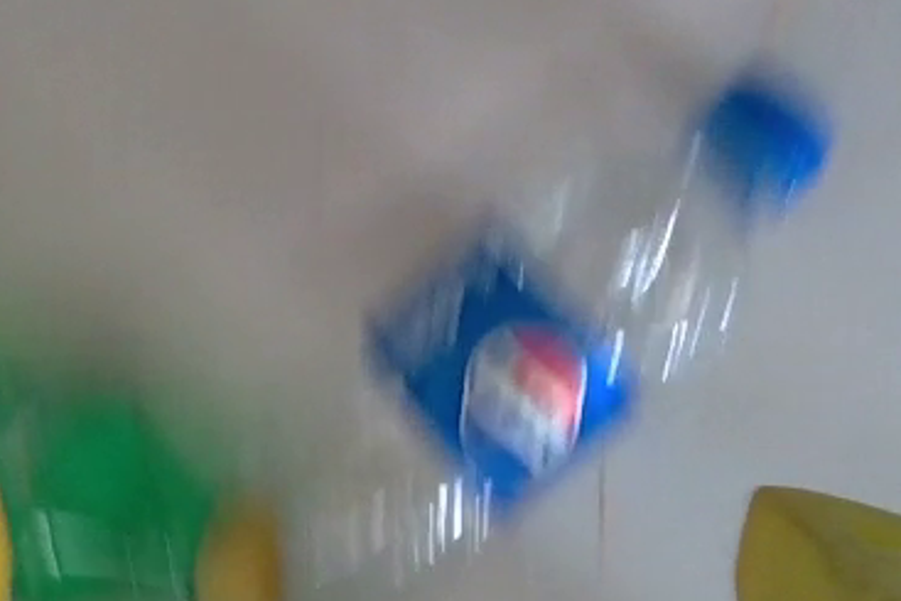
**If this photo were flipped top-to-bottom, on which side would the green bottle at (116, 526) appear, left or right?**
left

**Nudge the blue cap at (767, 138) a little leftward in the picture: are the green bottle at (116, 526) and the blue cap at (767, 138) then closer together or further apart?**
closer together

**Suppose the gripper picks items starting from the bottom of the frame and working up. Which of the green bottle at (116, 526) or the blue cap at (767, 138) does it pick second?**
the blue cap

